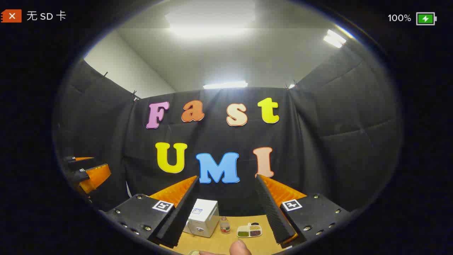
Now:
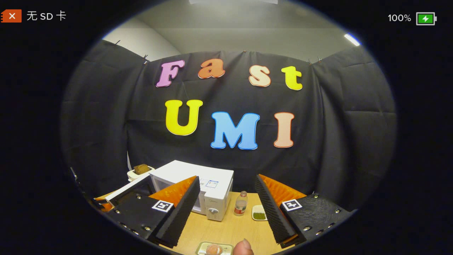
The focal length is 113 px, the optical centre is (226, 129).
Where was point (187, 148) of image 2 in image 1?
hidden
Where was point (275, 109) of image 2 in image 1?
[253, 146]
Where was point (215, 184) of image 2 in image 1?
[200, 211]
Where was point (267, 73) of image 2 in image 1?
[244, 111]
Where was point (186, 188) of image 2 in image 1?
on the gripper
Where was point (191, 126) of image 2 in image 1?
[179, 166]
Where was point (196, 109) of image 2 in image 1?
[182, 151]
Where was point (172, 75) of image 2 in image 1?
[159, 118]
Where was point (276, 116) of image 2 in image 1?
[255, 152]
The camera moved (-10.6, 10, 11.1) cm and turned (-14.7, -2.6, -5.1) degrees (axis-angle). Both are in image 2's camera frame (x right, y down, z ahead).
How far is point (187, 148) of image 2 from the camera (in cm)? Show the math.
Match in image 1: hidden, so can't triangulate
Depth by eye: about 76.0 cm
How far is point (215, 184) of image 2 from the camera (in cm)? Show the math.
Match in image 1: (200, 211)
Lens distortion: too large to triangulate
Depth by eye: about 43.4 cm
